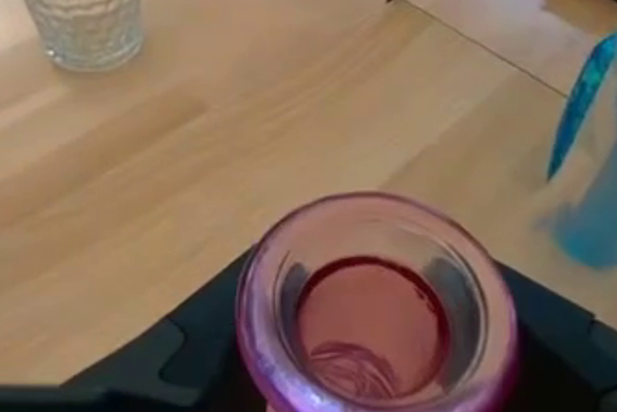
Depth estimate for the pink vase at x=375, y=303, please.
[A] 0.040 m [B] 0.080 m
B
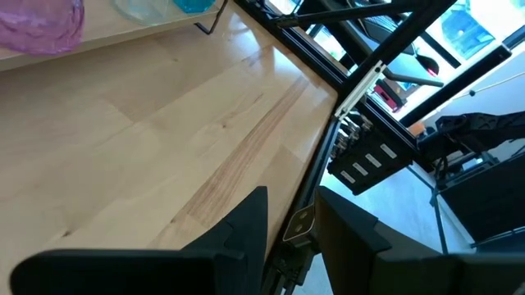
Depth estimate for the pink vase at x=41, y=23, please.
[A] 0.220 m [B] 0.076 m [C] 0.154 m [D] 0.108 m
A
